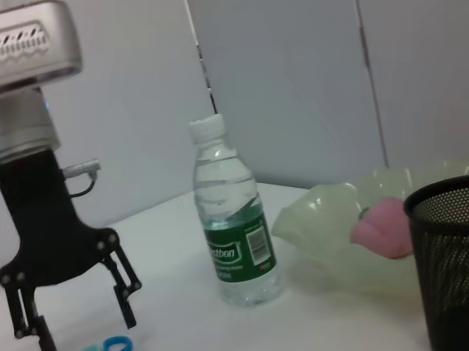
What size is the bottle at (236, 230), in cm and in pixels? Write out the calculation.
True size ≈ 17.6 cm
Opposite edges: (203, 120), (258, 303)
Size in the image = sqrt((258 - 203)^2 + (303 - 120)^2) = 191 px
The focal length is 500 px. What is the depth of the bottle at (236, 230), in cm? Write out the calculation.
Depth = focal length * true size / size in the image = 500 * 17.6 / 191 = 46.1 cm
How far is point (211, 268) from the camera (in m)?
0.582
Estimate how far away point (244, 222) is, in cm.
44.3
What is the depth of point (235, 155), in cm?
45.0
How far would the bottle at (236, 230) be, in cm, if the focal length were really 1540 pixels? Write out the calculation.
Depth = focal length * true size / size in the image = 1540 * 17.6 / 191 = 141.9 cm
